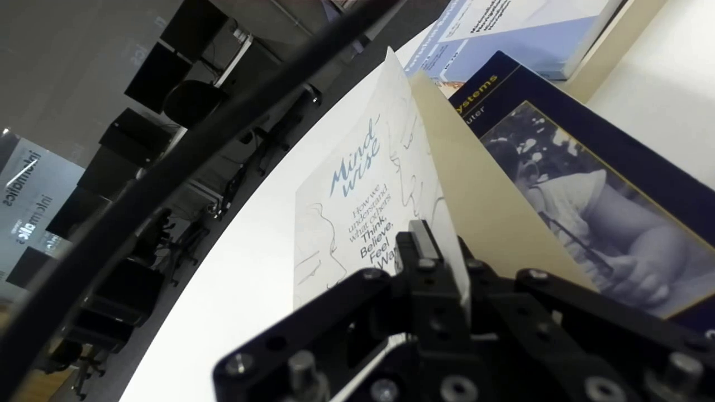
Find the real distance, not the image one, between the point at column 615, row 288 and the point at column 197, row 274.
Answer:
About 0.698 m, straight-line.
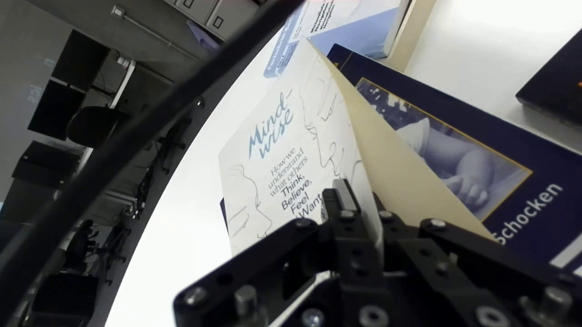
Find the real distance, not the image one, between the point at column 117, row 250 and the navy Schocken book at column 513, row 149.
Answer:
About 4.176 m, straight-line.
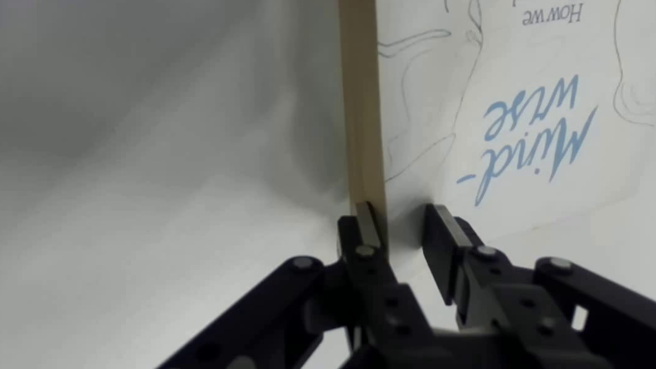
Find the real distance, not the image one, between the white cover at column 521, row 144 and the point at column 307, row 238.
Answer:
About 0.096 m, straight-line.
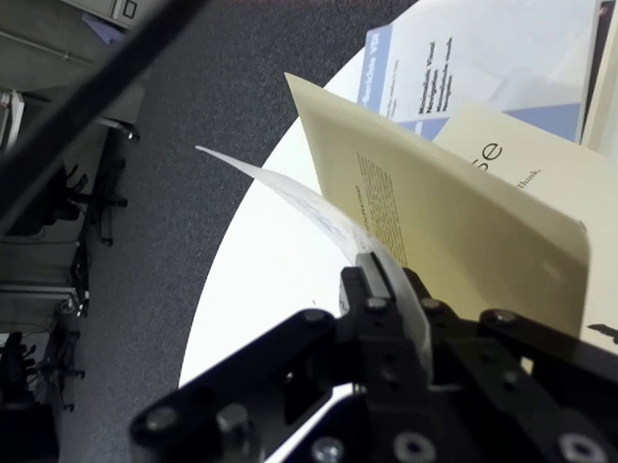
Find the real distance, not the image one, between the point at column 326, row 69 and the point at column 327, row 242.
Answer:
About 1.354 m, straight-line.
